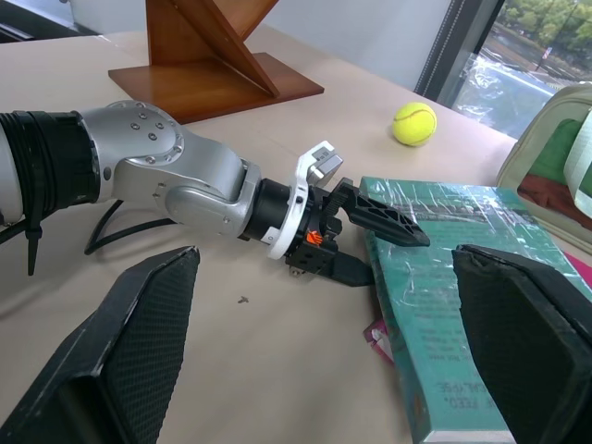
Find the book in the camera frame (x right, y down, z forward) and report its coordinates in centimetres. [9.3, 10.9, 21.1]
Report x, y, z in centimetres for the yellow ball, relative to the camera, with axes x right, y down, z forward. [16.8, -13.5, 50.0]
